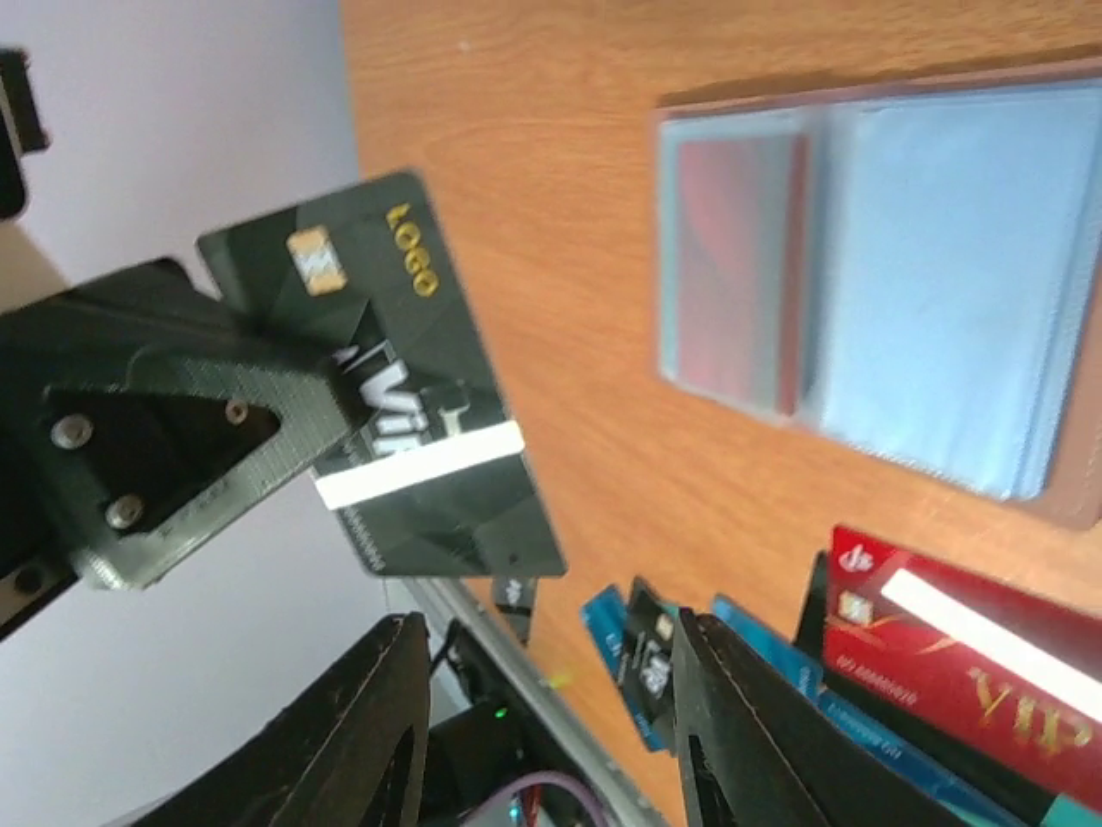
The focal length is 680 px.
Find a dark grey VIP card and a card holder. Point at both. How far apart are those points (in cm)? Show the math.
Dark grey VIP card: pixel (346, 271), depth ≈ 12.4 cm
Card holder: pixel (879, 250), depth ≈ 18.0 cm
Offset across the image ≈ 12.7 cm
Depth offset = 18.0 - 12.4 = 5.6 cm
Total distance = √(offset across the image² + depth offset²) = √(12.7² + 5.6²) = 13.9 cm
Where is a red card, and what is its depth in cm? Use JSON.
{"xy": [992, 662], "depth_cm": 18.8}
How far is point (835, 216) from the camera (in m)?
0.188
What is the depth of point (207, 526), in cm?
15.0
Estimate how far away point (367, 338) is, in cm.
13.0
